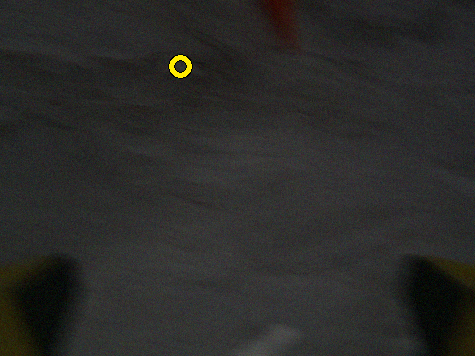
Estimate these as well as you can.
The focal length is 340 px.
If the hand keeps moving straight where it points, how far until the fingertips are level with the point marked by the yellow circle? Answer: Approximately 8.5 inches.
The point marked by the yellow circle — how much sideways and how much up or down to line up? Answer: Jog 1.9 inches to the left and 0.4 inches up.
